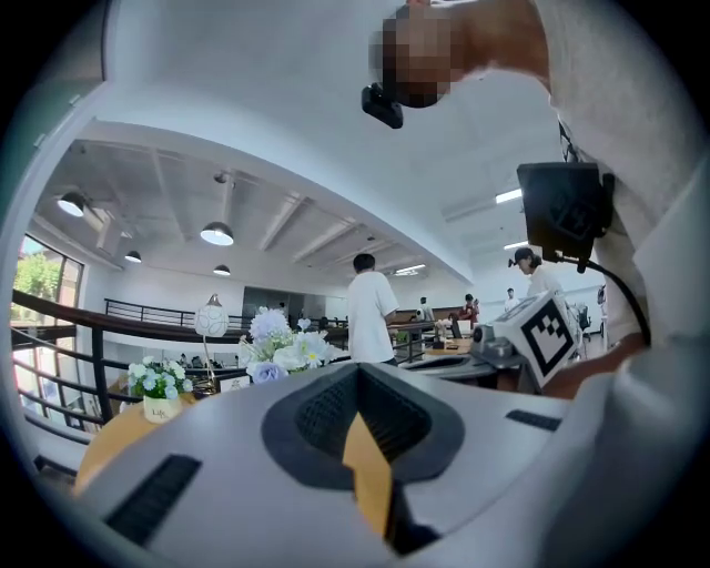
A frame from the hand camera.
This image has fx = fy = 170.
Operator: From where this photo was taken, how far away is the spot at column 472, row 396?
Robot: 2.3 inches from the camera.
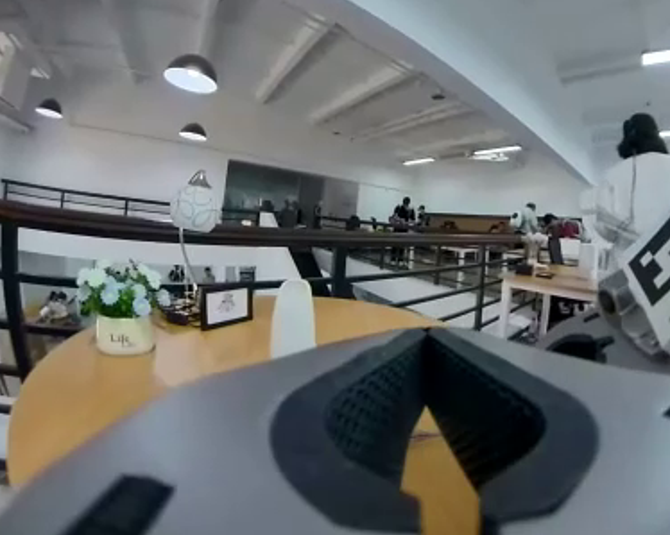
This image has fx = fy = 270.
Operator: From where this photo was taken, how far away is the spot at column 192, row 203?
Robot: 25.2 inches from the camera.
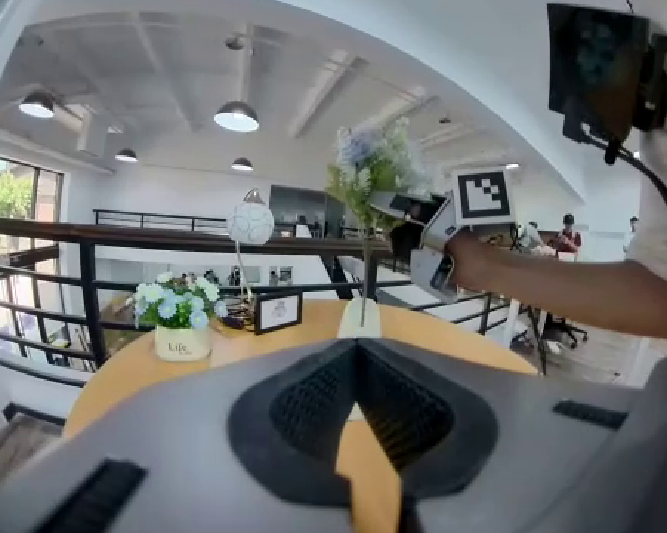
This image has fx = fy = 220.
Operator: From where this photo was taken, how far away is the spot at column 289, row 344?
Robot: 23.6 inches from the camera.
